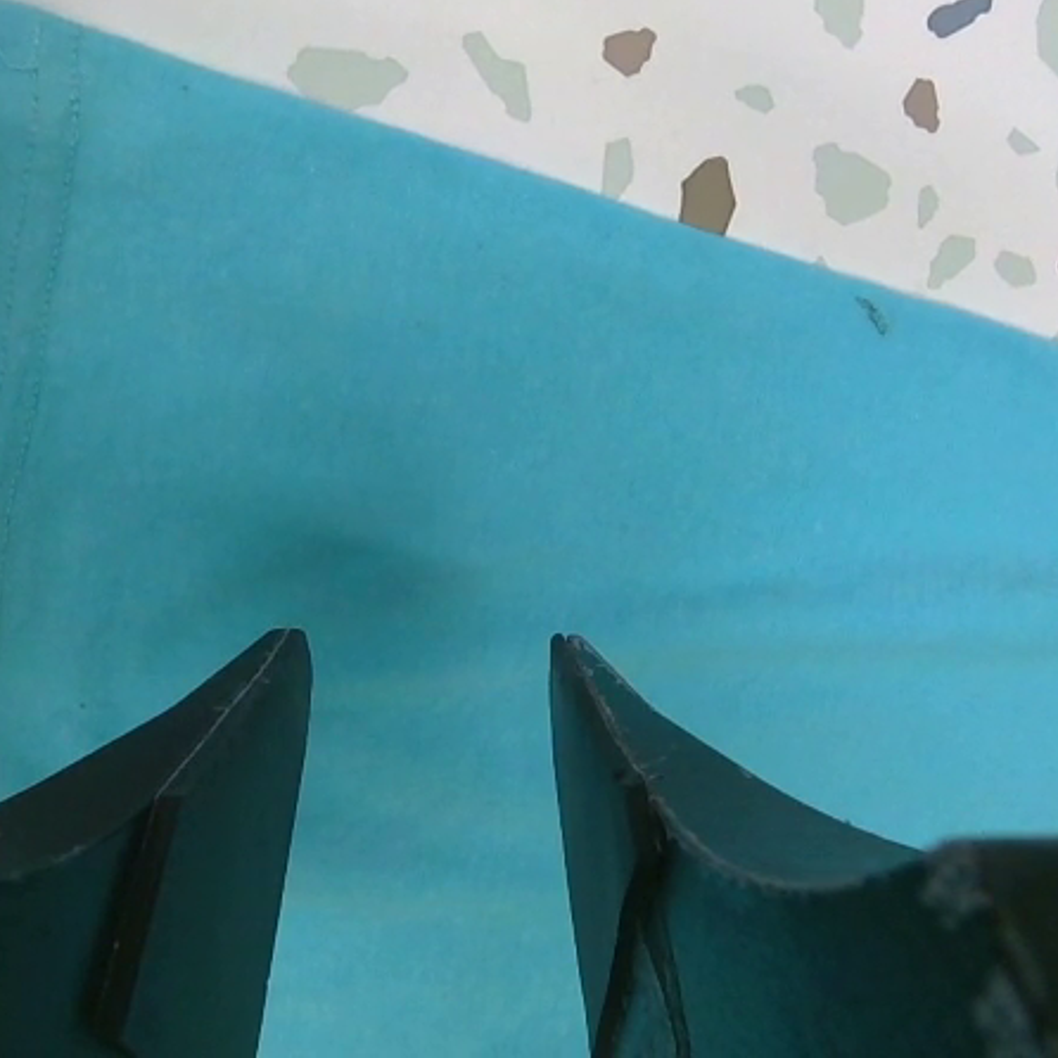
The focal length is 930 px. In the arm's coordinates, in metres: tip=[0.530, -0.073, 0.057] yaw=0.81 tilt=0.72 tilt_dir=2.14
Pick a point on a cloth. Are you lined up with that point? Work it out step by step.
Cloth: at (250, 371)
Going straight down, the gripper lands at: (394, 589)
Gap right in the image ≈ -0.027 m
Gap up in the image ≈ 0.043 m
Image right, in the arm's axes = (cos(yaw), sin(yaw)) = (cos(0.81), sin(0.81)) = (0.689, 0.724)
Image up, in the arm's axes = (-sin(yaw), cos(yaw)) = (-0.724, 0.689)
Move = gap right · image right + gap up · image up = -0.027 · (0.689, 0.724) + 0.043 · (-0.724, 0.689) = (-0.050, 0.010) m
New position = tip + move = (0.530, -0.073) + (-0.050, 0.010) = (0.480, -0.063) m
Distance to move = √((-0.050)² + 0.010²) = 0.051 m
Lined up (within 0.02 m)? 0.051 ≥ 0.02, so no
